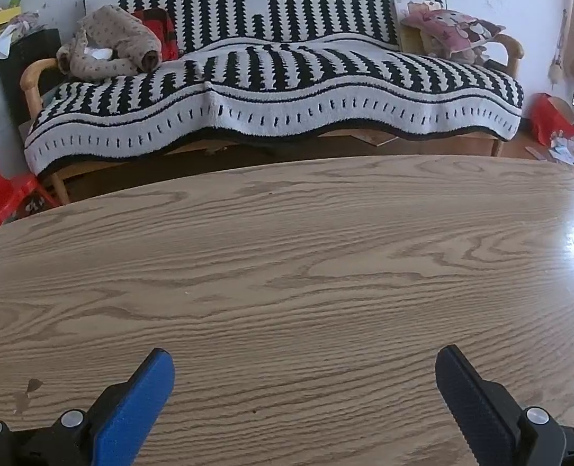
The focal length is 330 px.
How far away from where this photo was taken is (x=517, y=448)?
49 mm

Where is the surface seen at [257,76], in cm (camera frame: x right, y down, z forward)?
(-8.1, -41.8, 79.7)

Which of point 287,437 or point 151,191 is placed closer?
point 287,437

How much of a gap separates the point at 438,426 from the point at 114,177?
1050mm

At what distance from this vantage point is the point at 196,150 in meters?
0.92

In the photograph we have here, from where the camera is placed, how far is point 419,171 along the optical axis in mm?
418

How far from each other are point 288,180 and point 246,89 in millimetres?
509

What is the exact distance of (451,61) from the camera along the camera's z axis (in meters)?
0.92

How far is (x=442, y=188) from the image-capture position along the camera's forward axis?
388 millimetres

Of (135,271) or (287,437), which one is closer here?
(287,437)

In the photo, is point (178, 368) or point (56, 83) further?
point (56, 83)

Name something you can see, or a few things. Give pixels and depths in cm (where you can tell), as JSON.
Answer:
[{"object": "wooden table", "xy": [300, 259], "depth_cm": 29.8}, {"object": "red bag", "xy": [549, 119], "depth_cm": 155.9}, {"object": "sofa", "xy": [274, 74], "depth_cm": 80.3}, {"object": "small stain", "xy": [30, 388]}]

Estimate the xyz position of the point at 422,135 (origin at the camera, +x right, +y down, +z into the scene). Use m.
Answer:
(0.407, -0.305, 0.901)

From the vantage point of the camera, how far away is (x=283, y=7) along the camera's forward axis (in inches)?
42.96

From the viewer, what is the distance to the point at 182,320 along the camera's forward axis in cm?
25.1

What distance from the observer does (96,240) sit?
1.092 feet

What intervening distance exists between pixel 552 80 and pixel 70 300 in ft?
8.88
